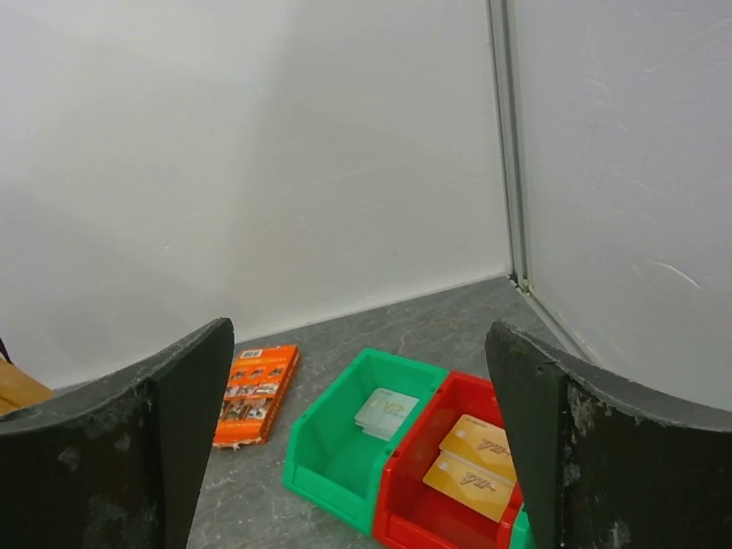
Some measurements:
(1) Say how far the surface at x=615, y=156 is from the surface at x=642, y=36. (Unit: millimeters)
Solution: 117 mm.
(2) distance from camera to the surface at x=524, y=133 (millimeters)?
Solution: 671 mm.
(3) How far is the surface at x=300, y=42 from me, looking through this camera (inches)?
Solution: 25.0 in.
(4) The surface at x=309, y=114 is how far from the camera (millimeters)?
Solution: 680 mm.
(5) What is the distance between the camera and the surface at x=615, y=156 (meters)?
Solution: 0.464 m.
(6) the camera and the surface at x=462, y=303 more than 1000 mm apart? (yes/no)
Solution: No.
